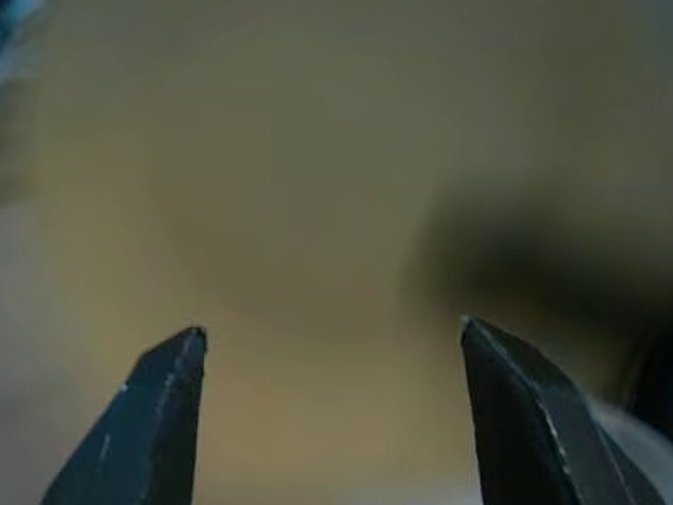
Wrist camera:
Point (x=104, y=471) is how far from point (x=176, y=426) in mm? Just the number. 12
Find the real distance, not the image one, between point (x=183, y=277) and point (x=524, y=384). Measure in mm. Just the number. 151
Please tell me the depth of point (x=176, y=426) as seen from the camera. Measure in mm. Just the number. 81
